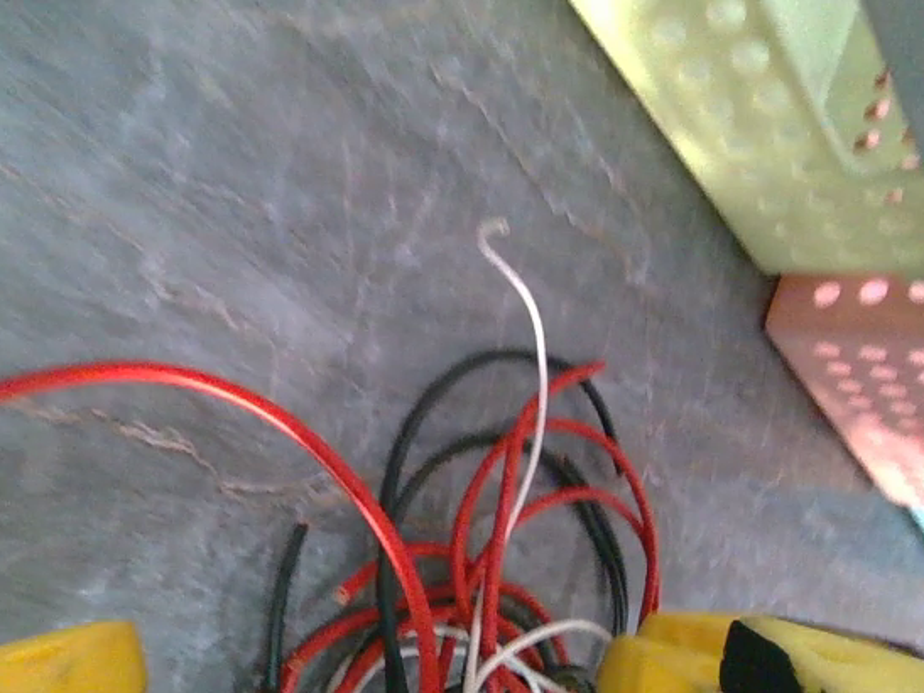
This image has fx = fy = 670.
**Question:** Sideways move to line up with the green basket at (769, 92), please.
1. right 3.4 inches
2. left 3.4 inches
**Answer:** 1

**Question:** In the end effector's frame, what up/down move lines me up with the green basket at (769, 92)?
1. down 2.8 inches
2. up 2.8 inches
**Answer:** 2

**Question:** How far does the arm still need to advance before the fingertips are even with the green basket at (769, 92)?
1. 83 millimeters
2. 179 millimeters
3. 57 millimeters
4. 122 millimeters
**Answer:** 4

